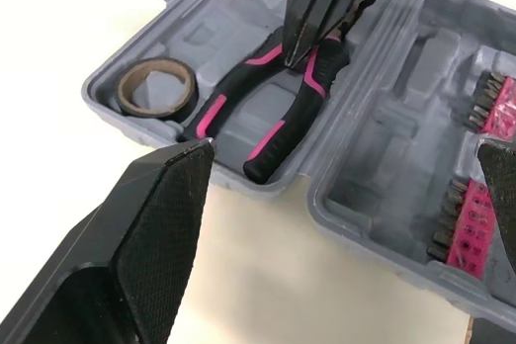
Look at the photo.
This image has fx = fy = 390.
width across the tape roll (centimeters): 4.4
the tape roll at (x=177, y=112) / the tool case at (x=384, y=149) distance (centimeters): 11.3
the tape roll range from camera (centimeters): 20.7
